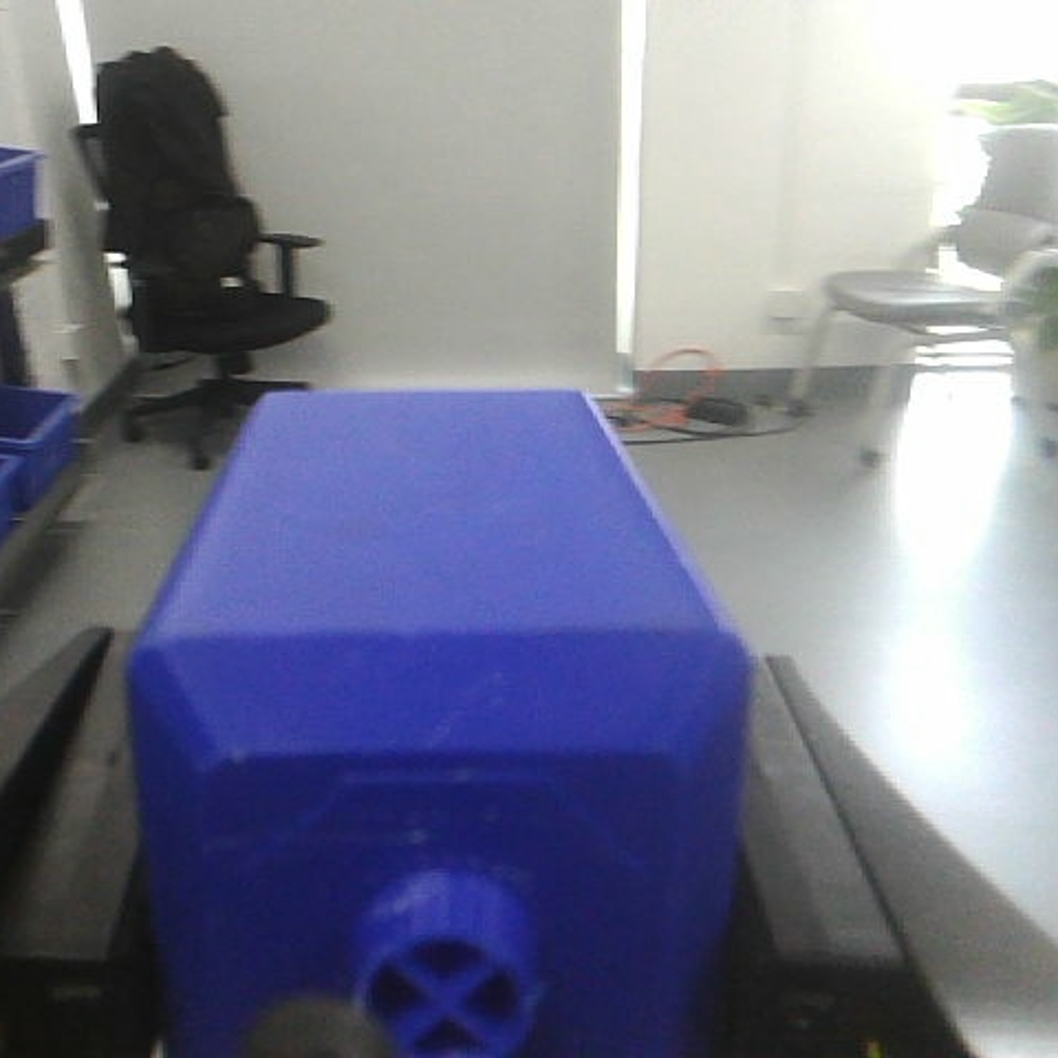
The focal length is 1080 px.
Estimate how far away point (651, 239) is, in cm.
322.1
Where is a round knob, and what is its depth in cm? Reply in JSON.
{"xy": [437, 992], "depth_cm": 7.0}
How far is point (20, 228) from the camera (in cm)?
212.2
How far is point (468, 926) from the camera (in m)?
0.071
